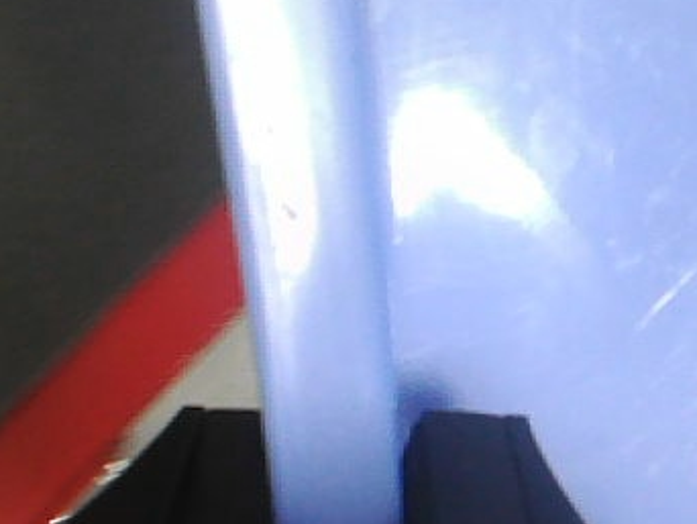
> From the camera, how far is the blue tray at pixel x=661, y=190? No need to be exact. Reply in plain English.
Estimated at 14 centimeters.
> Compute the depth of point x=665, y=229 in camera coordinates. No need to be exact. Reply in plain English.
Roughly 14 centimeters from the viewpoint.
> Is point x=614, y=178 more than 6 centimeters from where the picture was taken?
Yes
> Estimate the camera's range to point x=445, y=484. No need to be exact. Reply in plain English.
9 centimeters.
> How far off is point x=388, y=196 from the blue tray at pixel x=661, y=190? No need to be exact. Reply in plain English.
Roughly 4 centimeters in a straight line.
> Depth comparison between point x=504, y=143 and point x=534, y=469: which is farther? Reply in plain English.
I think point x=504, y=143.
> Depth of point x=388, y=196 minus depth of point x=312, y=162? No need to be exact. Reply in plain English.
It's 4 centimeters farther away.
